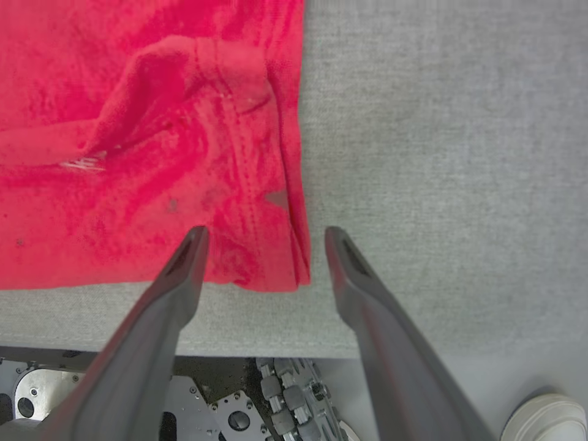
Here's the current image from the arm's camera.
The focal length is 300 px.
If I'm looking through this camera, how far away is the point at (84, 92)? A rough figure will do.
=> 11 cm
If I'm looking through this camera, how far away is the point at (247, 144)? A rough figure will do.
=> 11 cm
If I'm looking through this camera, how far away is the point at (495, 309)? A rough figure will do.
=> 14 cm
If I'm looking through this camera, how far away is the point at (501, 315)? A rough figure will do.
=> 14 cm
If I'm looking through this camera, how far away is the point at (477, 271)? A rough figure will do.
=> 13 cm
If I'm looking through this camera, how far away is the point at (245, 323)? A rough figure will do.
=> 14 cm
